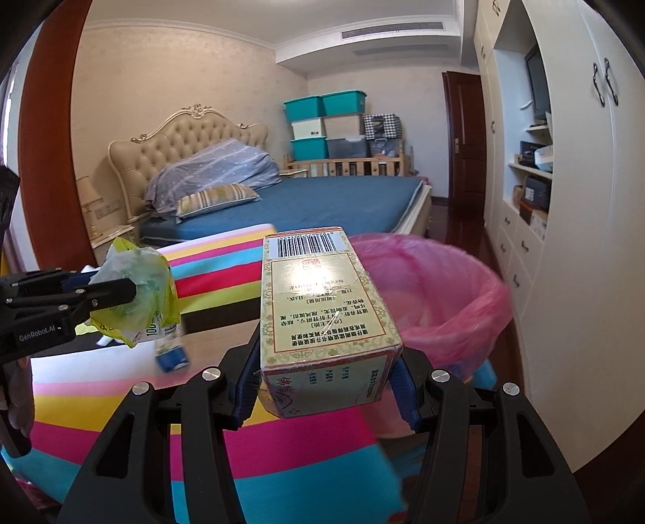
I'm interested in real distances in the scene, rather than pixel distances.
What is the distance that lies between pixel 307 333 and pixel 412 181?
2139mm

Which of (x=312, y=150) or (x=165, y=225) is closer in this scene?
(x=165, y=225)

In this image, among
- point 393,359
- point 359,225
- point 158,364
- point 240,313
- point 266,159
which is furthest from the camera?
point 266,159

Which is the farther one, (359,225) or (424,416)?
(359,225)

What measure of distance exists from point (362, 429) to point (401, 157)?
3274mm

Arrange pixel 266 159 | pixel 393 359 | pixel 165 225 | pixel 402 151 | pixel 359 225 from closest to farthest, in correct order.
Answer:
pixel 393 359
pixel 359 225
pixel 165 225
pixel 266 159
pixel 402 151

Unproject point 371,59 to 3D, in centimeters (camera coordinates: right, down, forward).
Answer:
(76.5, -336.1, 295.2)

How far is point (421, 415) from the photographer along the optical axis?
62 mm

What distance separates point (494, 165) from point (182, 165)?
2.741 meters

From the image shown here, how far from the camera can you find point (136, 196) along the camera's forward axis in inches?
64.31

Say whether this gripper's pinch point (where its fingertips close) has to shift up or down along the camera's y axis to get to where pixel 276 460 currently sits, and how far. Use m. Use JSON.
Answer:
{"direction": "down", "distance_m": 0.095}

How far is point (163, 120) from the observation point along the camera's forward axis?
5.690ft

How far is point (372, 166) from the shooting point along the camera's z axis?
308.2cm

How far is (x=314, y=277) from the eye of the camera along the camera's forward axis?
11.5cm

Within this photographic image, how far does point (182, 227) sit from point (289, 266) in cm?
149.6

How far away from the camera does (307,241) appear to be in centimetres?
14.3

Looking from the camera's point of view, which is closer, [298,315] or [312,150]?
[298,315]

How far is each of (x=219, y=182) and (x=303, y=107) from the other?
213.5 cm

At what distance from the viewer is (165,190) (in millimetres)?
1544

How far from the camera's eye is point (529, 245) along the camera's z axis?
956mm

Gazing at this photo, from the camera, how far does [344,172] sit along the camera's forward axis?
330.1 centimetres

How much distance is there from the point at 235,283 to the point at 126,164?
82.84 inches

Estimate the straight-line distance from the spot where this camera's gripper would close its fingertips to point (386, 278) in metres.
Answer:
0.273

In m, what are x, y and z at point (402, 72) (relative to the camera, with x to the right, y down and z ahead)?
(1.239, -3.081, 2.910)

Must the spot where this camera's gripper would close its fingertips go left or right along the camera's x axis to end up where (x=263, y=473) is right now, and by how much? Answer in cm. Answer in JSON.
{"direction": "left", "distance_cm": 4.1}

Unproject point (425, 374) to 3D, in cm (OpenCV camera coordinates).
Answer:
(3.7, 3.9, 7.9)

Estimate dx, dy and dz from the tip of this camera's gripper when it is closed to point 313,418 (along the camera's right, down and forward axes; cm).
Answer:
(-0.9, 7.6, 3.1)
